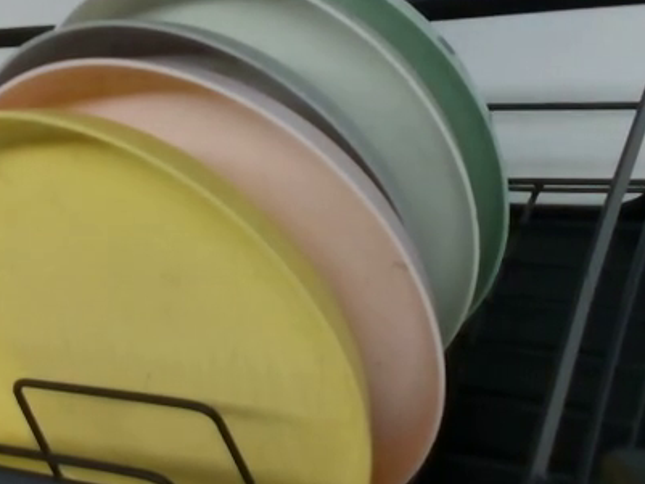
1. How far does the camera sit from the pink plate located at (362, 272) (m)?
0.293
2. Please identify which of the point at (240, 5) and the point at (494, 454) is nearest the camera.
point at (240, 5)
3. What depth does the camera see the point at (179, 208) at (m)?
0.276
4. The point at (383, 473) is how far from the camera (m)?
0.322
